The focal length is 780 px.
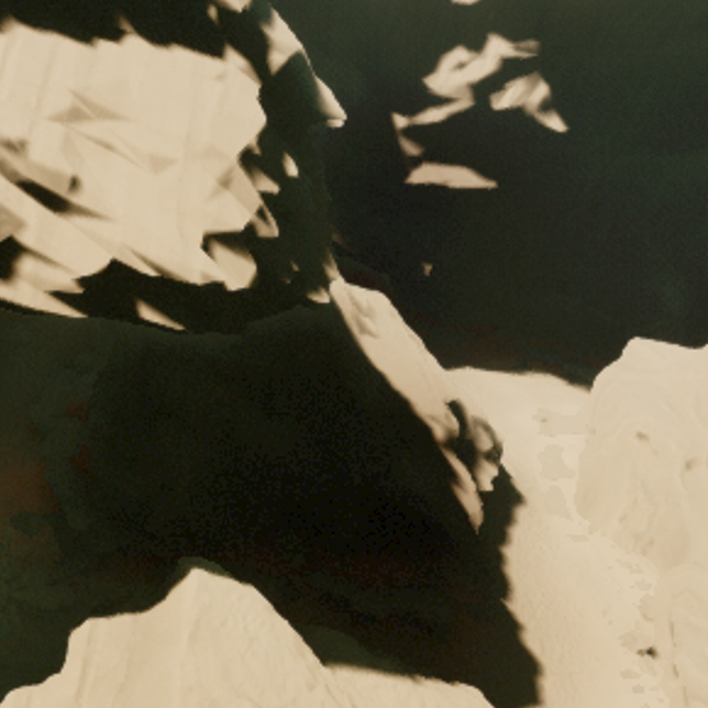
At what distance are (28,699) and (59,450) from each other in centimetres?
1665

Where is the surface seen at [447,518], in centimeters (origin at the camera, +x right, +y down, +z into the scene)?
(380, 684, 3104)

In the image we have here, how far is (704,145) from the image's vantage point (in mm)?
68165

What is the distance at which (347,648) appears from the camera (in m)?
21.5

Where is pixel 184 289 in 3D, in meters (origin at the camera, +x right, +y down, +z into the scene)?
(-3.79, -1.26, 18.03)

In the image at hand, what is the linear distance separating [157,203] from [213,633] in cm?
936

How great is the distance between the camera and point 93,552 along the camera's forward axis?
27493 mm

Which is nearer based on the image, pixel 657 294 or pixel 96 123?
pixel 96 123

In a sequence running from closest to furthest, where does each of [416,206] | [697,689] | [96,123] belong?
[96,123] < [697,689] < [416,206]

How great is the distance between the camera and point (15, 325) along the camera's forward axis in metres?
42.3

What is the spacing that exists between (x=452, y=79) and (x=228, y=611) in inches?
2041

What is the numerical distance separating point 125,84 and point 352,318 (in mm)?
16686

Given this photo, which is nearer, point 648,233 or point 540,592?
point 540,592

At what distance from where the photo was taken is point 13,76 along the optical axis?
1721 cm

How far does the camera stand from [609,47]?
61.6 m

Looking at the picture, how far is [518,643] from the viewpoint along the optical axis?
32.2 meters

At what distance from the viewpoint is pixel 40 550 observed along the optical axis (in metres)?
27.2

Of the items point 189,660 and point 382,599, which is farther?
point 382,599

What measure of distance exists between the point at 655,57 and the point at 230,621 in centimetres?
6056

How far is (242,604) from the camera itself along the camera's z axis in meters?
17.5

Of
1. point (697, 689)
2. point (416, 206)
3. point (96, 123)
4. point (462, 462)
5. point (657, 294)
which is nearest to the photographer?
point (96, 123)

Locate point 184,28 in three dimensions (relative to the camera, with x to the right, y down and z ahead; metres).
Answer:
(-3.97, -7.28, 20.18)

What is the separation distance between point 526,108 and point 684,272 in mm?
23820
